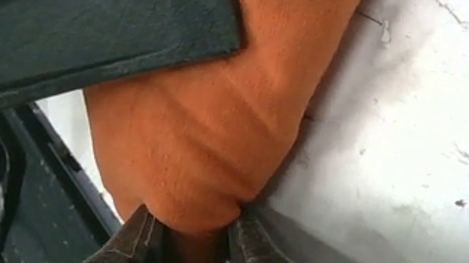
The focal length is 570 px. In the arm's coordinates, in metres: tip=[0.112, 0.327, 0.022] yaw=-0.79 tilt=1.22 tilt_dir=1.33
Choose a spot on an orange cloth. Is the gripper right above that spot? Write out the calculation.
Orange cloth: at (196, 162)
Where the gripper would land: (238, 217)
Gap right in the picture ≈ 0.018 m, after correcting for the viewing angle (in raw pixels, the point is left of the landing spot)
Gap up in the picture ≈ 0.014 m
Picture right, in the arm's axes = (cos(yaw), sin(yaw)) = (cos(-0.79), sin(-0.79)) = (0.704, -0.710)
Picture up, in the arm's axes = (-sin(yaw), cos(yaw)) = (0.710, 0.704)
Move = gap right × picture right + gap up × picture up = 0.018 × (0.704, -0.710) + 0.014 × (0.710, 0.704) = (0.023, -0.003) m
Target = tip + move = (0.112, 0.327) + (0.023, -0.003) = (0.135, 0.324) m
Length of the move = √(0.023² + (-0.003)²) = 0.023 m
Lined up (within 0.02 m)? 0.023 ≥ 0.02, so no
